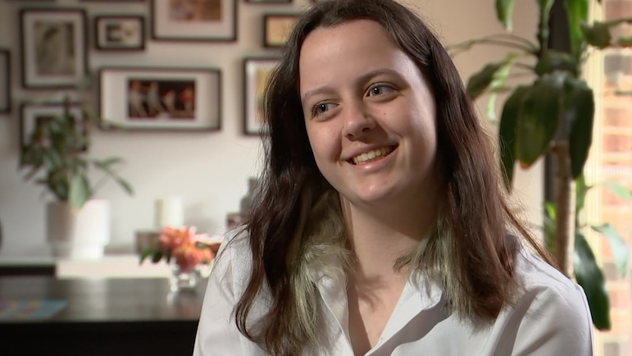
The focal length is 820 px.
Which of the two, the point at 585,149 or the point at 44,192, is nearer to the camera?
the point at 585,149

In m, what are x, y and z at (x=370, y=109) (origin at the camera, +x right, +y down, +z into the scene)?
(0.08, -0.10, 1.16)

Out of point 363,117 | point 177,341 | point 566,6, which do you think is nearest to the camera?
point 363,117

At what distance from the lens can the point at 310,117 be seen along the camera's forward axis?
4.03ft

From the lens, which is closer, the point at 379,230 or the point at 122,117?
the point at 379,230

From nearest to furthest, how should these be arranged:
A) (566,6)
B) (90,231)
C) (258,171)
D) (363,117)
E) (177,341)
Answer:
1. (363,117)
2. (258,171)
3. (177,341)
4. (566,6)
5. (90,231)

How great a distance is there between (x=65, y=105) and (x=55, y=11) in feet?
1.56

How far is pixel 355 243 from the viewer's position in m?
1.31

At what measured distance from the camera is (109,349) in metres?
2.20

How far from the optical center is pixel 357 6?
120 centimetres

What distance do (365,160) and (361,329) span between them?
0.88ft

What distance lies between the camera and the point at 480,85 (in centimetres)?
263

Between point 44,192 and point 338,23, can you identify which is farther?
point 44,192

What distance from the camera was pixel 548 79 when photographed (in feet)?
8.17

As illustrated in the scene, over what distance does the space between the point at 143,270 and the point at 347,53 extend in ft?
9.34

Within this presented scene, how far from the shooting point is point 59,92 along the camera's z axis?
13.7 ft

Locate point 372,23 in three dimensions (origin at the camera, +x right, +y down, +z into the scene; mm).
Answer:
(82, -223, 1189)

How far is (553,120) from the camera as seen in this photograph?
239 cm

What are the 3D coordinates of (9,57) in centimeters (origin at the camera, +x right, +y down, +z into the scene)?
(-154, -61, 415)

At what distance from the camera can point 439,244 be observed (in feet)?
4.05

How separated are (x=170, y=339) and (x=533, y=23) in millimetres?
2824

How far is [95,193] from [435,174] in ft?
10.5

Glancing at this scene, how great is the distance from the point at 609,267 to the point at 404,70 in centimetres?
277
